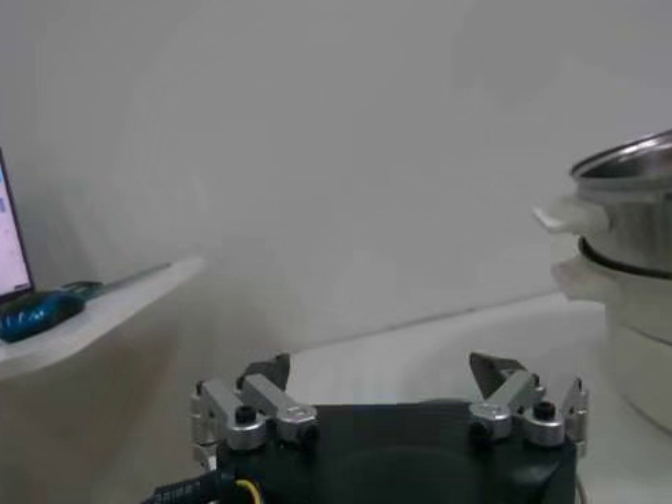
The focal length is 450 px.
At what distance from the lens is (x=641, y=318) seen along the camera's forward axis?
329mm

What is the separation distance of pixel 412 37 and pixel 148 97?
1.414 feet

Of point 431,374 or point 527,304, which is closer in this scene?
point 431,374

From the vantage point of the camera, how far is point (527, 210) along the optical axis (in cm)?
67.1

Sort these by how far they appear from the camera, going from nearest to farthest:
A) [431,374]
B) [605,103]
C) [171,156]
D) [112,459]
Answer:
1. [431,374]
2. [605,103]
3. [171,156]
4. [112,459]

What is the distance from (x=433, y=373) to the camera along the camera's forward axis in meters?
0.561

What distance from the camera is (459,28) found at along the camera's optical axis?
0.640 m

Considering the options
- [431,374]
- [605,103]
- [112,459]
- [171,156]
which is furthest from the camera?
[112,459]

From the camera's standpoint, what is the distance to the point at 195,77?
0.726 meters

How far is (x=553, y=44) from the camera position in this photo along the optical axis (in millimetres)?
621

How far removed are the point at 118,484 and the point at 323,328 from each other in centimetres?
56.2

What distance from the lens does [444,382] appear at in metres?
0.532

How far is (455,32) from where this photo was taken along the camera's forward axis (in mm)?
642

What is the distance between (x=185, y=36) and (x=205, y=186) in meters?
0.234

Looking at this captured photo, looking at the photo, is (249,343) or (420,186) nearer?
(420,186)

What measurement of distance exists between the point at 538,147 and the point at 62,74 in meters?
0.775

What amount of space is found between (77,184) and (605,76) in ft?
2.817

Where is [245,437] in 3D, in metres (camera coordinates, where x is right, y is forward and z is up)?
(-0.032, 0.160, -0.066)

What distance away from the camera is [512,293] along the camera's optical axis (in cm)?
70.0

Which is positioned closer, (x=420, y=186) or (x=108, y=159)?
(x=420, y=186)

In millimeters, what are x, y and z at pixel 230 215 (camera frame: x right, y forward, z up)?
(-175, 760, 60)

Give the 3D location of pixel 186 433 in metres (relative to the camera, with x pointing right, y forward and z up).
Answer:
(-0.285, 0.864, -0.346)

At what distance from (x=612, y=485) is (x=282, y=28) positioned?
2.256ft
